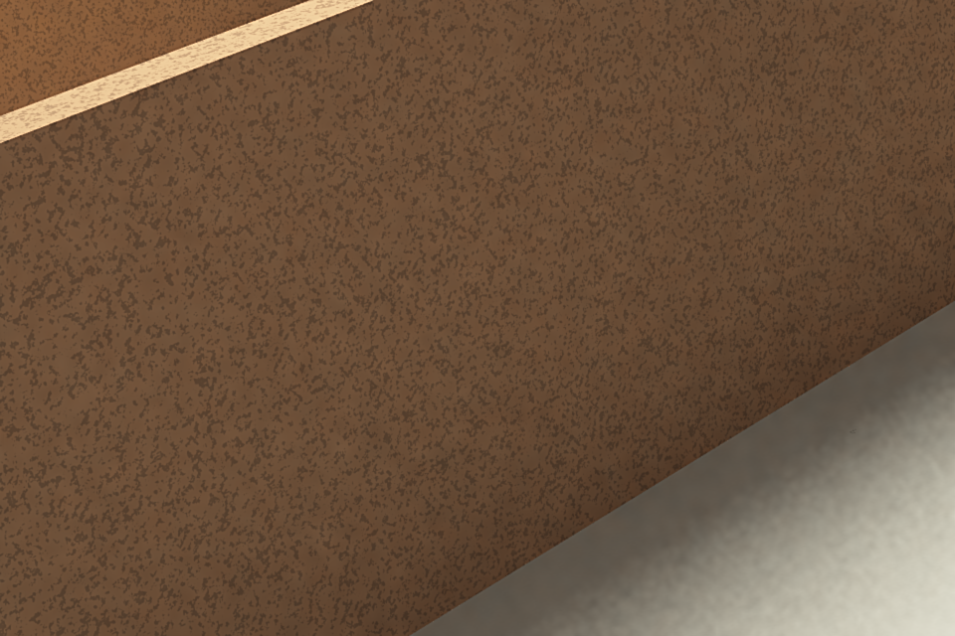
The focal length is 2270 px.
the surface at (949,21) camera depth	514 millimeters
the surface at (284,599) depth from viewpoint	408 millimeters
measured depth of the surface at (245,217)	386 millimeters
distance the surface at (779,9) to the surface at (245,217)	142 millimeters
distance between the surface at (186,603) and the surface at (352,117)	89 millimeters
